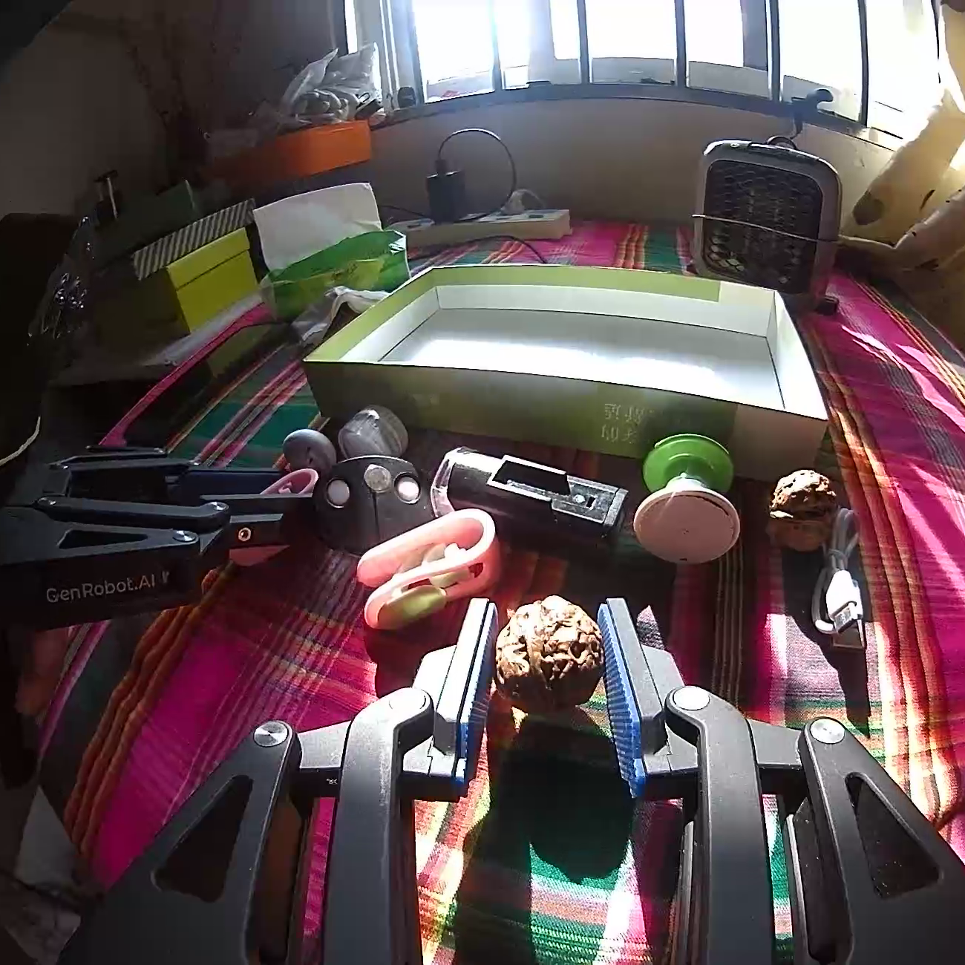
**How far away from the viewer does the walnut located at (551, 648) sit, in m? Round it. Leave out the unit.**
0.10

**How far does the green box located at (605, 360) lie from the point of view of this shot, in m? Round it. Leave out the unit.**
0.24

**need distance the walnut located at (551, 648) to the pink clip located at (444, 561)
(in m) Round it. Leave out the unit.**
0.05

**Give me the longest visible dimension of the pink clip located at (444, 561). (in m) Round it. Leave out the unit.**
0.04

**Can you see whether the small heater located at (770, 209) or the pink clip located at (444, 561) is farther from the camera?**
small heater

